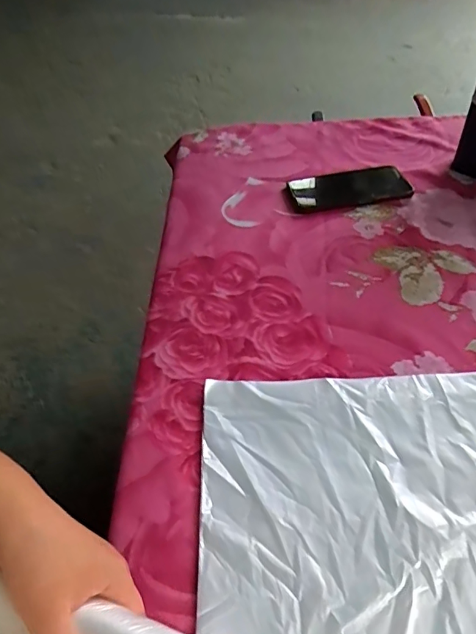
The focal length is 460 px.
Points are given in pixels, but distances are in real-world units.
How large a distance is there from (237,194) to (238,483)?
401 mm

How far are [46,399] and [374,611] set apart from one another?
1.010 meters

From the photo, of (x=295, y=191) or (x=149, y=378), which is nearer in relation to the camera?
(x=149, y=378)

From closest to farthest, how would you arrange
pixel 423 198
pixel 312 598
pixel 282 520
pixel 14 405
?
1. pixel 312 598
2. pixel 282 520
3. pixel 423 198
4. pixel 14 405

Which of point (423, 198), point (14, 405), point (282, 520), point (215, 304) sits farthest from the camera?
point (14, 405)

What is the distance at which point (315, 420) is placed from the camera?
40.4cm

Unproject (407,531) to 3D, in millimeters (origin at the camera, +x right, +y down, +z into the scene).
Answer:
(126, 159, 339)

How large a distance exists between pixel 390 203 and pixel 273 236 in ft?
0.543

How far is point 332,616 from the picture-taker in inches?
12.05

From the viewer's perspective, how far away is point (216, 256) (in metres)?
0.562

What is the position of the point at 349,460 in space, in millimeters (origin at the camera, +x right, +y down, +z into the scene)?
(93, 120, 381)

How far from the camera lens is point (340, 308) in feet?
1.615

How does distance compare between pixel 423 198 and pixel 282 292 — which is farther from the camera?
pixel 423 198

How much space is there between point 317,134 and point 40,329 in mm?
840

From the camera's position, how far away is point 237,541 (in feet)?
1.120

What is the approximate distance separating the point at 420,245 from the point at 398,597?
0.380 metres

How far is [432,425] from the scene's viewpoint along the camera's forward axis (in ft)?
1.300

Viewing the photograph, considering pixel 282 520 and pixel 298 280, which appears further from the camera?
pixel 298 280

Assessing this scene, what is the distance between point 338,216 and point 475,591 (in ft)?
1.394

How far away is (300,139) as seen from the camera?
2.367 feet

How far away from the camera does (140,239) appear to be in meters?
1.724

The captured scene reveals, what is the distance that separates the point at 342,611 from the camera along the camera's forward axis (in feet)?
1.006

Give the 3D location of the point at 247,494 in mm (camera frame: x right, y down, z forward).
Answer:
(8, 143, 368)
